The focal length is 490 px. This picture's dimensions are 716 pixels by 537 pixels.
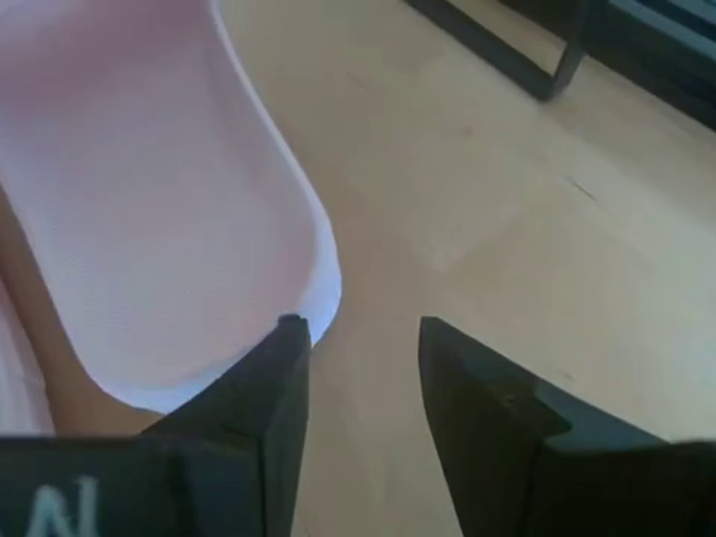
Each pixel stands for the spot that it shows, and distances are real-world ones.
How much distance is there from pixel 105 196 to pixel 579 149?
159 mm

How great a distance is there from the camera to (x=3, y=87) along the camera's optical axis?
0.558 ft

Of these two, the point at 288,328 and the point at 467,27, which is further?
the point at 467,27

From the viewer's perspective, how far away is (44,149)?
0.533ft

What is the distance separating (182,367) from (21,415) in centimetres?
4.2

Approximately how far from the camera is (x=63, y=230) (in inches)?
5.91

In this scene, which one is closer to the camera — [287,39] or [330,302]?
[330,302]

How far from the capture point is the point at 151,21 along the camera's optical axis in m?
0.182

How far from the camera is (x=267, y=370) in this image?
7.7 centimetres

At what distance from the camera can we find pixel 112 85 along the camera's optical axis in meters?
0.173

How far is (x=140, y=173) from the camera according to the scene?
16.0cm

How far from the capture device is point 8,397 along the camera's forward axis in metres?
0.118

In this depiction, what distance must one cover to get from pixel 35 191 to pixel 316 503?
0.136m

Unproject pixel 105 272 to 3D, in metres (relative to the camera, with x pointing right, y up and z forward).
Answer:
(-0.079, -0.001, 0.145)

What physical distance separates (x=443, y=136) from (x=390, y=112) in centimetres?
2.2

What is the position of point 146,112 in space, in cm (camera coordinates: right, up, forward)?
(-7.7, 5.7, 16.9)

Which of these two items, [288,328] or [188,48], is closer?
[288,328]

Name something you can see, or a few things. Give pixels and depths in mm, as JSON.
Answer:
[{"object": "pink slide", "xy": [130, 196], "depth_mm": 156}]
